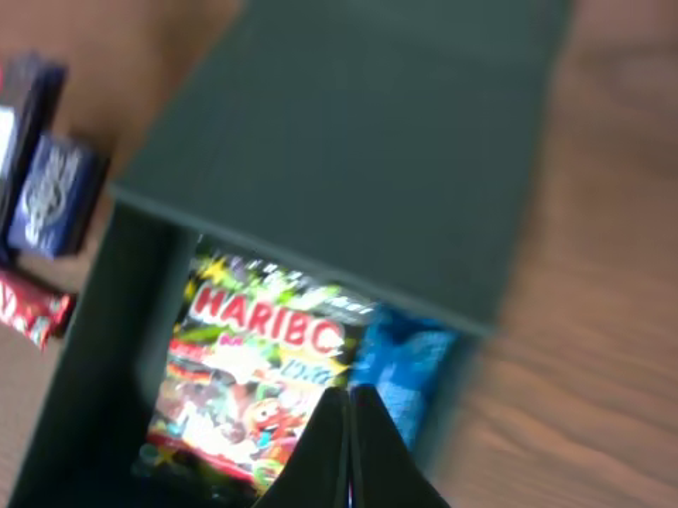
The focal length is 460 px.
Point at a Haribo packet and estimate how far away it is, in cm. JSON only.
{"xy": [249, 374], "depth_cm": 28.3}
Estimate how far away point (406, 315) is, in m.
0.261
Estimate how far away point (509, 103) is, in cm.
28.0
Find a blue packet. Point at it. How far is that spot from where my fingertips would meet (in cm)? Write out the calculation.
Where the fingertips would meet: pixel (342, 419), depth ≈ 9.5 cm
Blue packet: pixel (406, 359), depth ≈ 25.3 cm
Ahead = object depth − fingertip depth = 25.3 − 9.5 = 15.8 cm
Right of the fingertips ≈ 3.5 cm
Down from the fingertips ≈ 2.5 cm
Total distance = √(ahead² + right² + down²) = √(15.8² + 3.5² + 2.5²) = 16.4 cm
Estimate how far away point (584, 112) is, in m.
0.283
